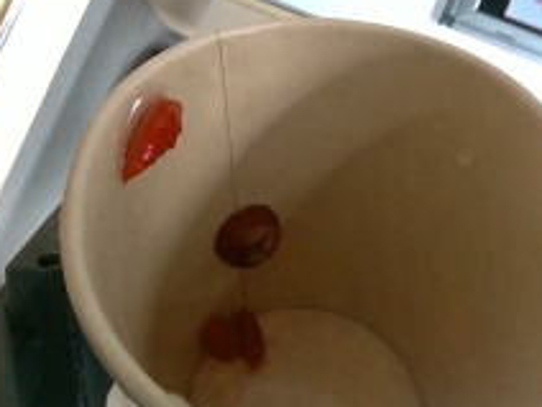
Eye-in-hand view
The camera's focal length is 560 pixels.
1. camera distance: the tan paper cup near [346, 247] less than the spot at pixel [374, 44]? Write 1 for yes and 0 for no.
0
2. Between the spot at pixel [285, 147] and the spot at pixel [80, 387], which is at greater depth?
The spot at pixel [285, 147]
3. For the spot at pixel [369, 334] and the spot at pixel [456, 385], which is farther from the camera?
The spot at pixel [369, 334]
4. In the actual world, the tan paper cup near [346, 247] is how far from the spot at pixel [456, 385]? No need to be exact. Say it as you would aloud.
Four centimetres
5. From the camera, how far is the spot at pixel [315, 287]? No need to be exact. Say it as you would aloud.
Fifteen centimetres
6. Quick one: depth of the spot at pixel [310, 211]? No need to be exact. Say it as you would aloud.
Thirteen centimetres
